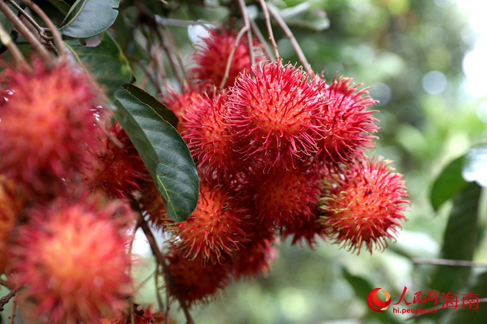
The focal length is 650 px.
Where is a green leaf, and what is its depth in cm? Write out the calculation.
Location: (160, 151)
Opposite edges: (125, 88), (192, 212)
Size in pixels = √((192 − 125)² + (212 − 88)²) = 141 px
Real size ≈ 7.6 cm
Distance from the camera = focal length × real size ÷ size in pixels = 650 × 7.6 ÷ 141 = 35.0 cm
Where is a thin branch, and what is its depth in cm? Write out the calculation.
Location: (164, 266)
Opposite edges: (139, 213), (192, 323)
Size in pixels = √((192 − 139)² + (323 − 213)²) = 122 px
Real size ≈ 7.3 cm
Distance from the camera = focal length × real size ÷ size in pixels = 650 × 7.3 ÷ 122 = 38.9 cm
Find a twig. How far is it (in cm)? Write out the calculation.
Location: (291, 39)
Opposite edges: (270, 6), (310, 69)
Size in pixels = √((310 − 270)² + (69 − 6)²) = 75 px
Real size ≈ 4.8 cm
Distance from the camera = focal length × real size ÷ size in pixels = 650 × 4.8 ÷ 75 = 41.6 cm
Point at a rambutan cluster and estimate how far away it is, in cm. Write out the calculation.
Location: (275, 167)
Opposite edges: (209, 298), (314, 75)
Size in pixels = √((314 − 209)² + (298 − 75)²) = 246 px
Real size ≈ 14.9 cm
Distance from the camera = focal length × real size ÷ size in pixels = 650 × 14.9 ÷ 246 = 39.4 cm
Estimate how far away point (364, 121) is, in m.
0.396
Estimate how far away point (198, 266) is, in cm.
40.4
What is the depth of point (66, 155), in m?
0.276
